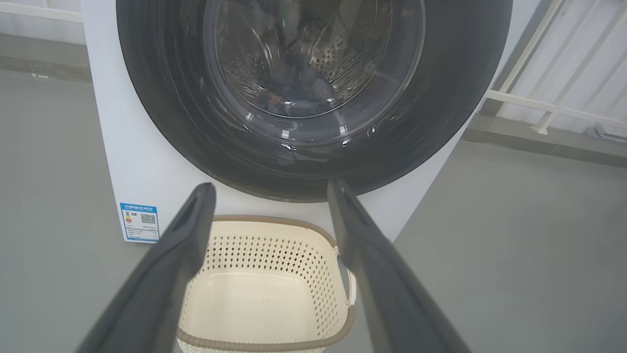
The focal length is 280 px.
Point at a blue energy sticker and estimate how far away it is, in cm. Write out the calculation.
Pixel: (137, 215)
Edge pixels: (123, 222), (157, 222)
Span in pixels = 157 - 123 = 34 px
True span: about 6.6 cm
Distance from the camera = focal length * true span / span in pixels = 280 * 6.6 / 34 = 54.4 cm
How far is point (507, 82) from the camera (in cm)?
134.5
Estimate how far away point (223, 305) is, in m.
0.52
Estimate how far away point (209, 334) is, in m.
0.47
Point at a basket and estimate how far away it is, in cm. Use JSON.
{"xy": [265, 304], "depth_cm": 53.4}
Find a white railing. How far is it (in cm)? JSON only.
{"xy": [540, 93], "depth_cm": 139.7}
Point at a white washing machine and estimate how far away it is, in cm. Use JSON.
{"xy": [299, 54], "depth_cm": 41.8}
